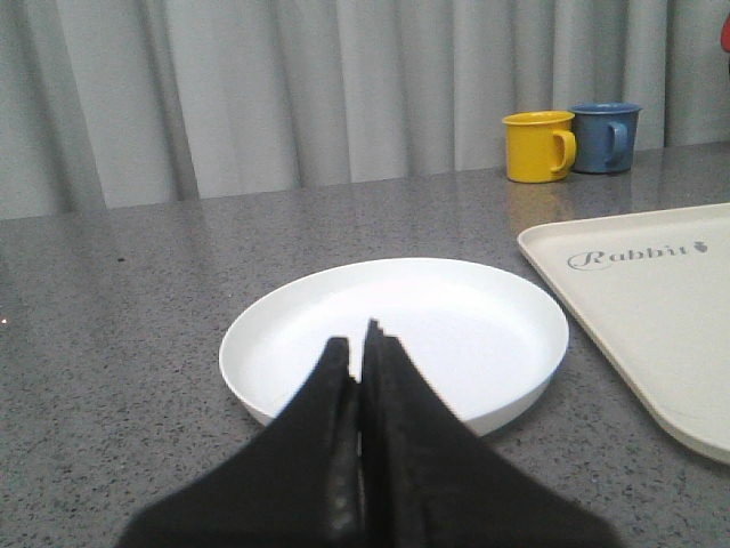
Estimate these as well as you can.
Range to the white plate @ (456, 331) in mm?
Answer: 333
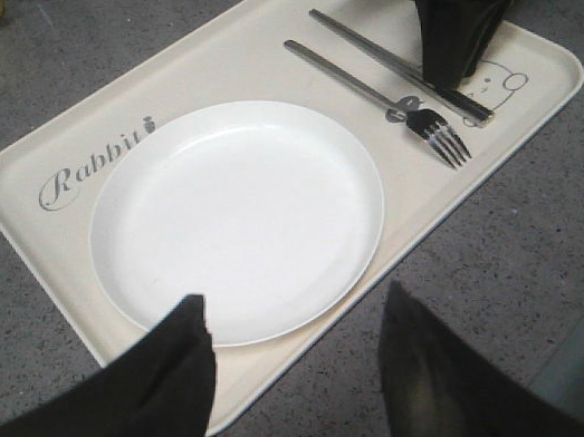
Range to the plate @ (239, 216) in mm?
Answer: 360
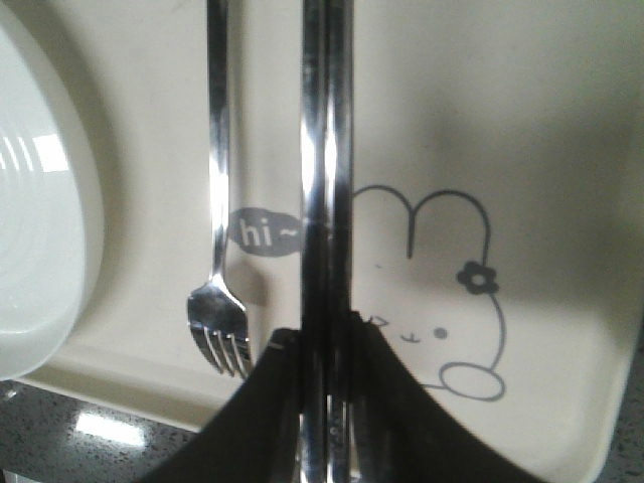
Range to the chopsticks @ (327, 151) in mm?
Answer: 111
